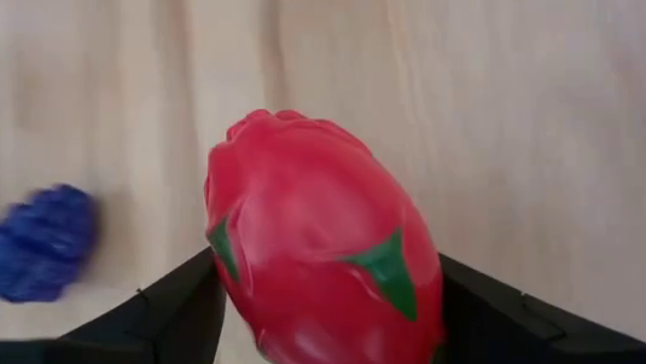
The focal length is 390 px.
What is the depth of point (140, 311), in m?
0.067
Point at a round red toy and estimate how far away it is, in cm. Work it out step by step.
Position in the image: (319, 238)
Edge pixels: (218, 264), (436, 255)
Apparent size = √((436 − 218)² + (264 − 255)²) = 218 px
Physical size ≈ 4.5 cm
Depth = focal length × physical size ÷ apparent size = 390 × 4.5 ÷ 218 = 8.1 cm
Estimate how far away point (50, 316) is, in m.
0.232
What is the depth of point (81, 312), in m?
0.221
